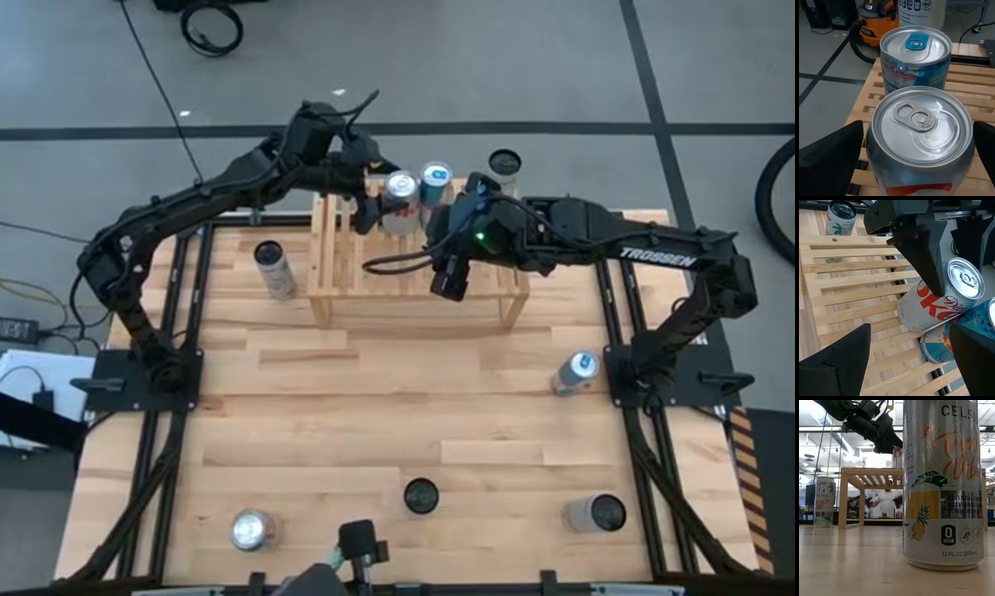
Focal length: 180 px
1. Is the separation between the blue-topped can near (915, 46) and the tool tip below 3cm?
(1) No
(2) Yes
1
2. how to center the jaws on the Diet Coke can near (921, 122)? left or right, up or down, how much
Give it in cm.
0.2cm to the left and 1.2cm up
